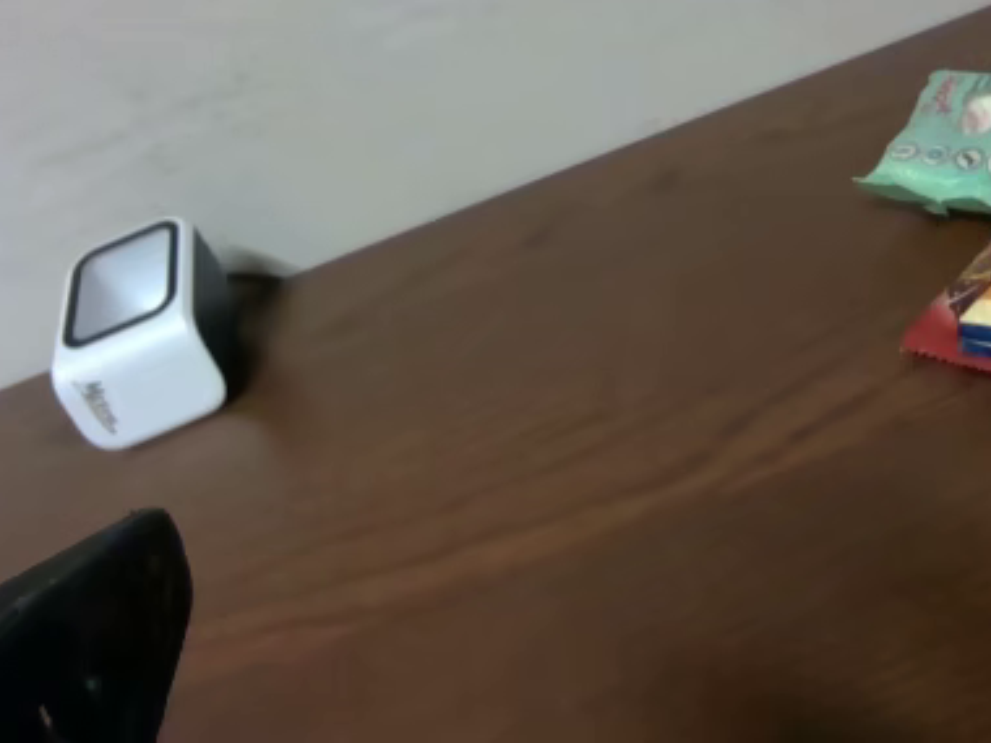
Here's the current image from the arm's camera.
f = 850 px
I'd like the distance from the camera to the small green packet at x=971, y=152. I need it in centimeters. Round it. Answer in JSON.
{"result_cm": 40}
Check whether the small green packet at x=971, y=152 lies right of the TCP. Answer in JSON.
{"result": true}
